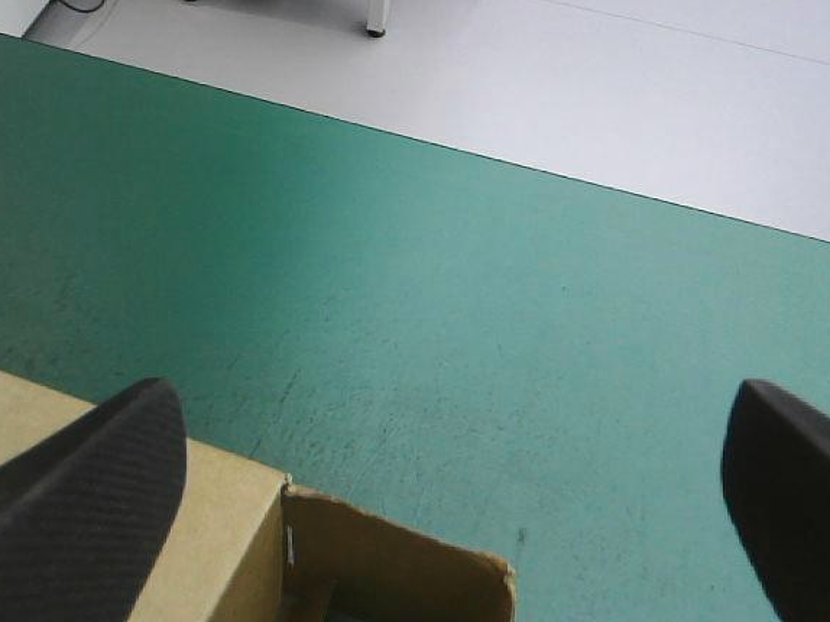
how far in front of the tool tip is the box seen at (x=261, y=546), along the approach Approx. 5.5 inches.
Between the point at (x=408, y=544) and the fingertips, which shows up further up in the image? The fingertips are further up in the image.
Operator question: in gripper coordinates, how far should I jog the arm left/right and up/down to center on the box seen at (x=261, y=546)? Go 3.2 inches left and 6.2 inches down.
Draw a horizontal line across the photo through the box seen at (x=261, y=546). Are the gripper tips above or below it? The gripper tips appear above the box seen at (x=261, y=546) in the photo.
